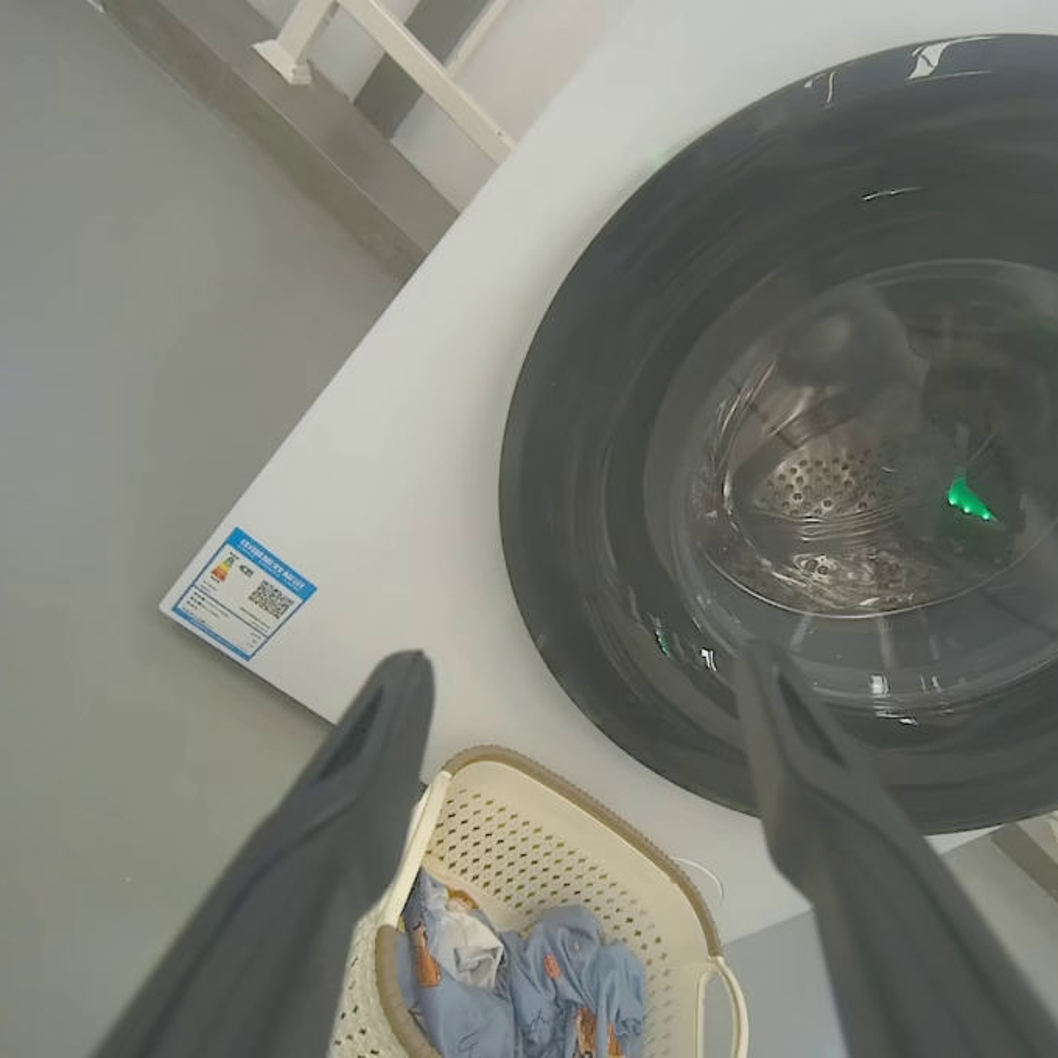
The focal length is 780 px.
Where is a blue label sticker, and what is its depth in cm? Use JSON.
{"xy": [249, 592], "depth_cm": 52.1}
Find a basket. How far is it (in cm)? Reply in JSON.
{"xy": [518, 840], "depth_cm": 59.4}
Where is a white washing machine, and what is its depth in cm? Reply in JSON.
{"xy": [982, 339], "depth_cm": 41.7}
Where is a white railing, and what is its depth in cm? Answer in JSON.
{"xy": [283, 52], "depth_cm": 98.2}
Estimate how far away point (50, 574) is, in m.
0.526
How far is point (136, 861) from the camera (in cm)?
45.8
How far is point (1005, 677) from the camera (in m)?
0.494
